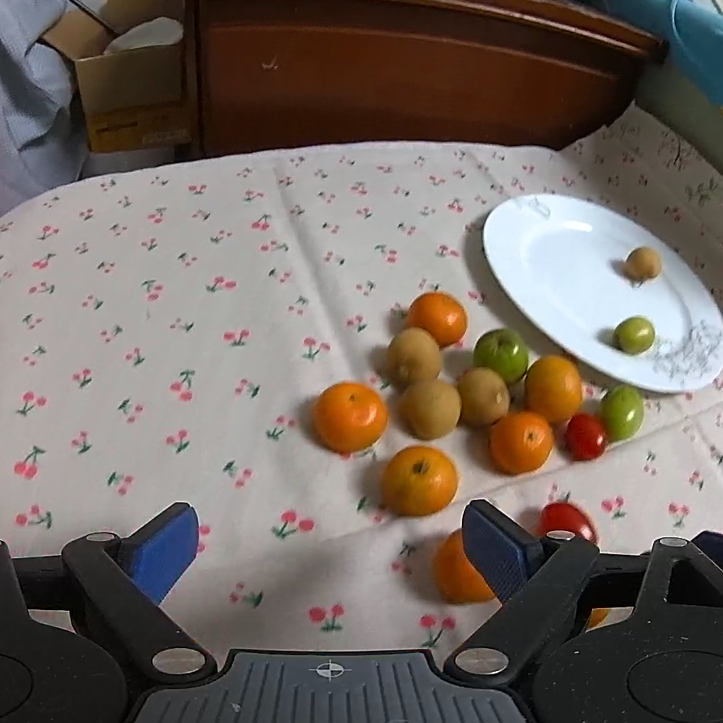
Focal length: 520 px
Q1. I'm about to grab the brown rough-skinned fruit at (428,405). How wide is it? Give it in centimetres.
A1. Somewhere near 2.8 cm.

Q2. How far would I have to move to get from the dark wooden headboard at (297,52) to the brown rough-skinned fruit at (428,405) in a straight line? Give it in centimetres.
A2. About 34.1 cm apart.

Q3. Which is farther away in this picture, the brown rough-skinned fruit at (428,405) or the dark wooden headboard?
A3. It's the dark wooden headboard.

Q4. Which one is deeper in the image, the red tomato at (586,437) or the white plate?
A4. The white plate sits farther back.

